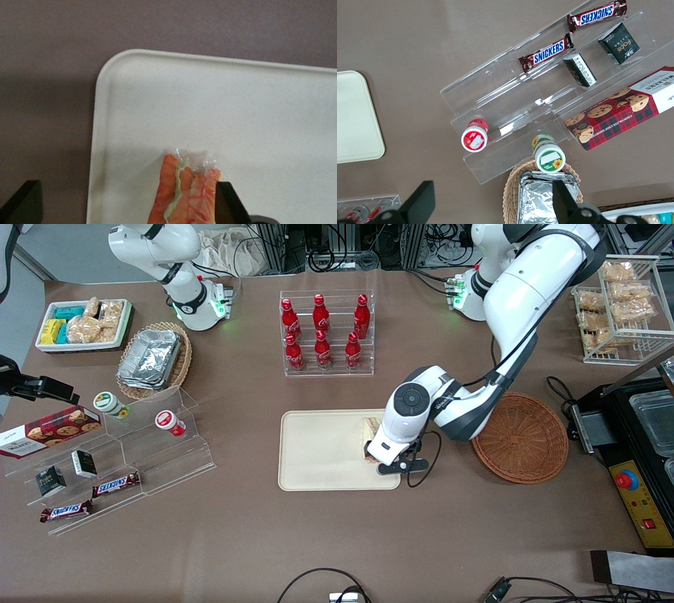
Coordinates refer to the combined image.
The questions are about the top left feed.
fingertip move to the tray at x=271, y=127 - right 118 mm, up 5 mm and forward 98 mm
the sandwich at x=183, y=217 along-axis offset from fingertips - 34 mm
the sandwich at x=183, y=217 lateral position vs fingertips - right 33 mm
the sandwich at x=183, y=217 above/below tool axis (wrist cam) - down 41 mm
